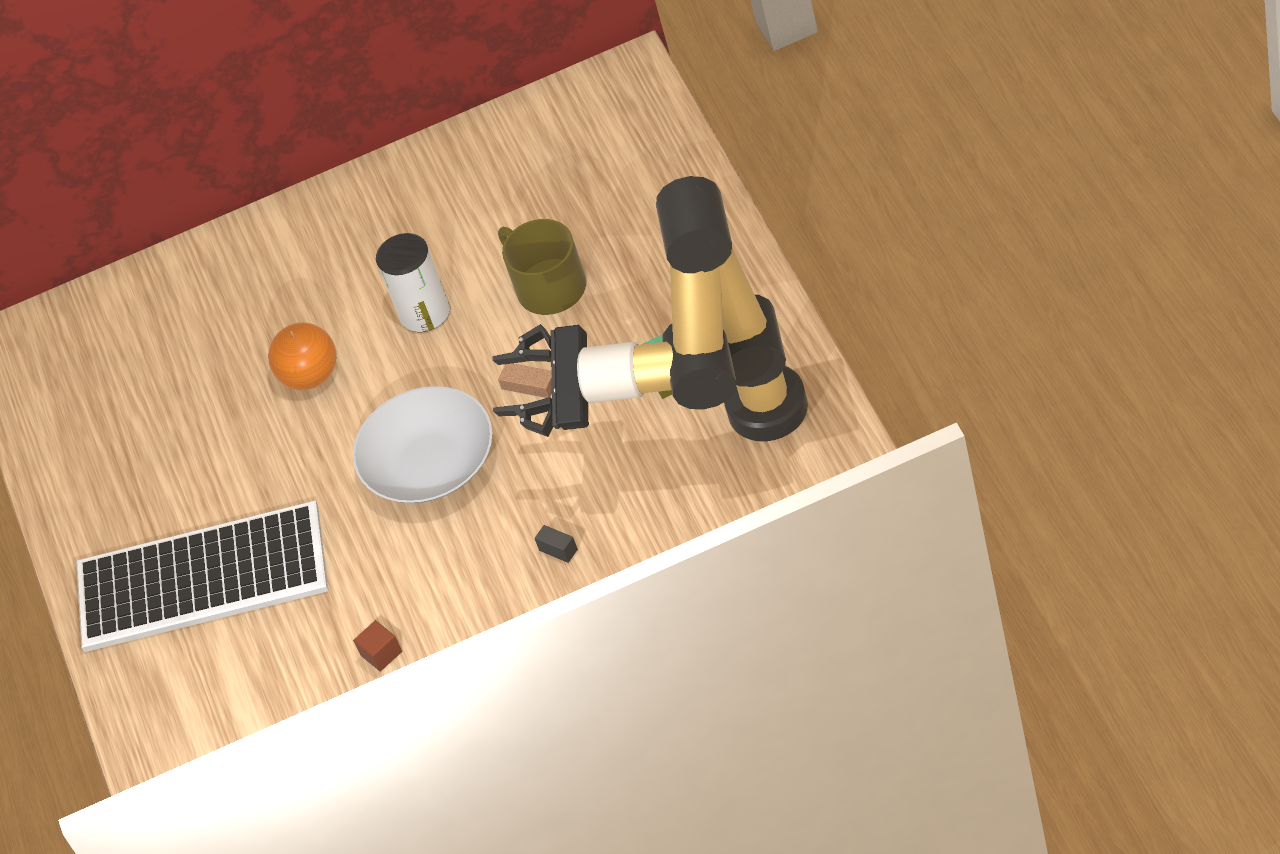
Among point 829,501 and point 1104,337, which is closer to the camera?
point 829,501

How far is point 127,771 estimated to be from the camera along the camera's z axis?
3757 mm

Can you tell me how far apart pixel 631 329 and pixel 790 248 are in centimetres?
126.5

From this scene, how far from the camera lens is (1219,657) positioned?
4.623m

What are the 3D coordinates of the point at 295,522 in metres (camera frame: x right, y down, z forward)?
(-0.413, 0.114, 3.909)

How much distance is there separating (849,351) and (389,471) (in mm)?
1318

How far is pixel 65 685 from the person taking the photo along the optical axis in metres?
4.996

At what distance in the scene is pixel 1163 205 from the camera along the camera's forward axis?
16.843ft

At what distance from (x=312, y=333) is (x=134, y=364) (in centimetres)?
27.1

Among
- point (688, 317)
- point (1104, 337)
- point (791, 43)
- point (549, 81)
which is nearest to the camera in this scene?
point (688, 317)

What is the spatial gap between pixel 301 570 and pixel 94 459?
357mm

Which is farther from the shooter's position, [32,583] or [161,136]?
[32,583]

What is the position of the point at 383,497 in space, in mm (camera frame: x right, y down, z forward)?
(-305, 84, 3873)

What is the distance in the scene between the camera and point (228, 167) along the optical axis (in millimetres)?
4198

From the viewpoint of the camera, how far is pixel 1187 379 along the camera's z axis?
492.4cm

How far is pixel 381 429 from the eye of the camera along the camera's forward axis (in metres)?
3.958

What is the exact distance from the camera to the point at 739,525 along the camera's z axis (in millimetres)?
3396
